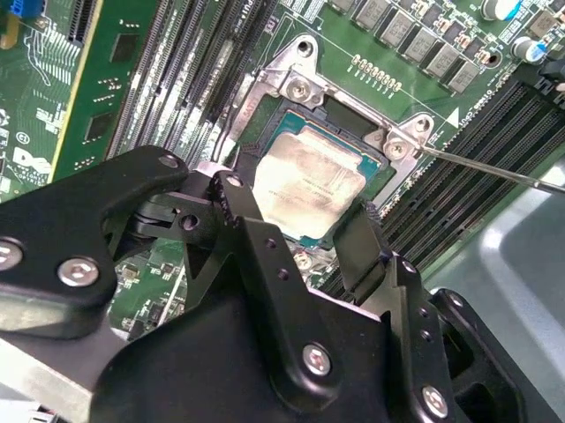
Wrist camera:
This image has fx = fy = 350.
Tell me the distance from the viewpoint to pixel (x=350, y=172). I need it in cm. 14.4 cm
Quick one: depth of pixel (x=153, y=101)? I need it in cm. 13.3 cm
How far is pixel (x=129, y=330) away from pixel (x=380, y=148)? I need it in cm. 17.8 cm
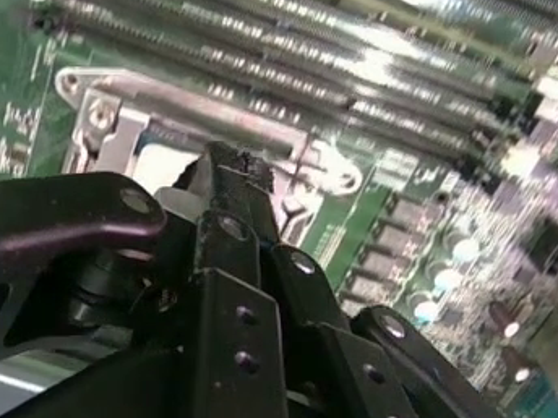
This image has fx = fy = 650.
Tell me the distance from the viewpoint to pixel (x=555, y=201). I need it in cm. 22.5 cm
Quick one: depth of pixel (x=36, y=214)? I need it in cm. 9.0 cm
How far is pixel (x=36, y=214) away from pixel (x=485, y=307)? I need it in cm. 19.0 cm
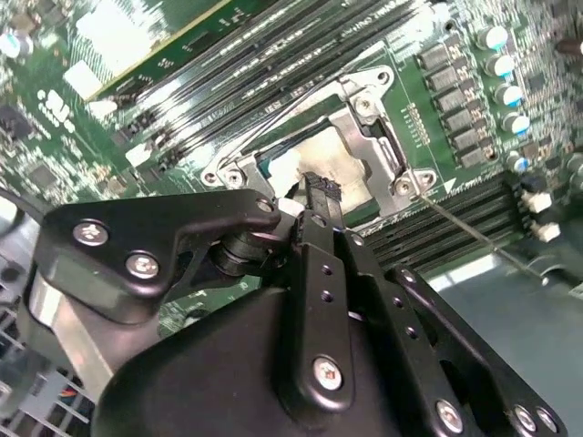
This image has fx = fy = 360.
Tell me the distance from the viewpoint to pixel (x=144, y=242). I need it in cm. 7.4 cm
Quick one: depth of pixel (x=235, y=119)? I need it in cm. 16.6 cm
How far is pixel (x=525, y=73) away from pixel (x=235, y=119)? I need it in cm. 13.0 cm
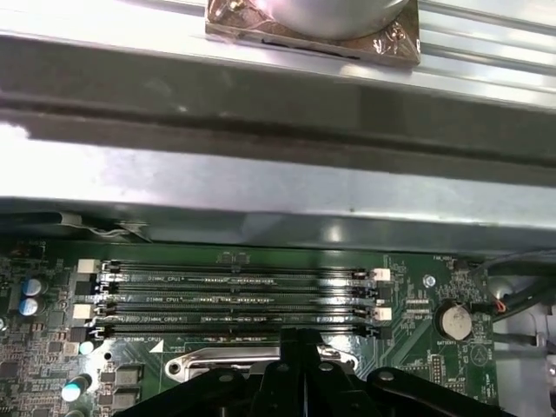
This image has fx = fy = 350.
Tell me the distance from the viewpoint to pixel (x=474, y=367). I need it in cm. 20.6 cm
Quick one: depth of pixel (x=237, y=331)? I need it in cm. 18.1 cm
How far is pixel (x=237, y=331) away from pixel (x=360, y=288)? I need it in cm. 7.2 cm
